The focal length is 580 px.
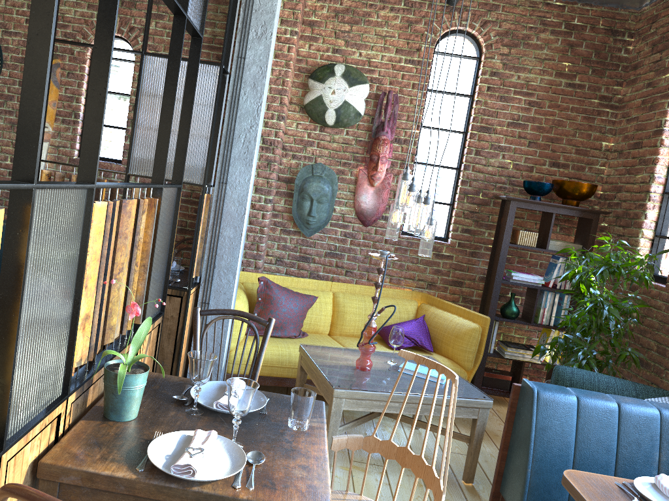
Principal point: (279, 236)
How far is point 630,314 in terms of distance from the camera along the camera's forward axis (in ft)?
12.0

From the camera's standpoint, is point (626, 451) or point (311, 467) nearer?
point (311, 467)

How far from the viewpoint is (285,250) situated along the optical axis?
4963 mm

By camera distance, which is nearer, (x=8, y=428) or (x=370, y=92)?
(x=8, y=428)

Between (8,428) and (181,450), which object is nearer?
(8,428)

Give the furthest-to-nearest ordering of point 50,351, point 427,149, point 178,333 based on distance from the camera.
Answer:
1. point 427,149
2. point 178,333
3. point 50,351

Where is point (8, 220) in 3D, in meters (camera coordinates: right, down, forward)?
(-0.58, -0.03, 1.22)

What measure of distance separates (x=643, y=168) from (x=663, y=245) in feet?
1.92

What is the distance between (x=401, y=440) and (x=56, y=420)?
264 cm

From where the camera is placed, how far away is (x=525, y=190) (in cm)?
455

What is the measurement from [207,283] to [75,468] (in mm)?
2062

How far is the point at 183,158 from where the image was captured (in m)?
2.60

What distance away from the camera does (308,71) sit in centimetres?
482

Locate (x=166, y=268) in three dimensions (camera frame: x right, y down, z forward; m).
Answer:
(-0.52, 0.15, 2.64)

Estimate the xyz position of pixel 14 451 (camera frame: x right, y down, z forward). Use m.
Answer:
(-0.62, 0.50, 1.33)

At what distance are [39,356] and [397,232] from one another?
2.45m

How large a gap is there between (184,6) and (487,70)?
331 cm

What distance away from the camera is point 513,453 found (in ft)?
8.22

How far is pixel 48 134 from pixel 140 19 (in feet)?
4.11

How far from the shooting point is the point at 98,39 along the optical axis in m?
1.52

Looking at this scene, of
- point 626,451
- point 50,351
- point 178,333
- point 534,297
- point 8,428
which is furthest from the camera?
point 534,297

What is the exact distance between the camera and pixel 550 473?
2346mm

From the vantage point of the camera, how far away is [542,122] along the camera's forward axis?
4.76m
